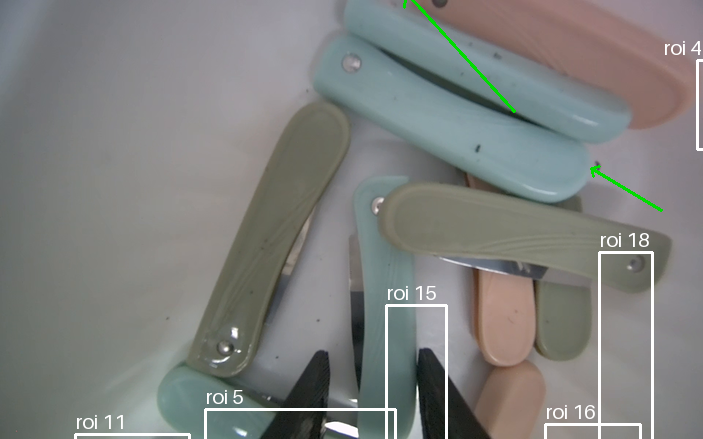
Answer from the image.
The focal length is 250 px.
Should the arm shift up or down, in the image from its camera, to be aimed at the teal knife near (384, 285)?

up

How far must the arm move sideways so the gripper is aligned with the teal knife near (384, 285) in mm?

right 7 millimeters

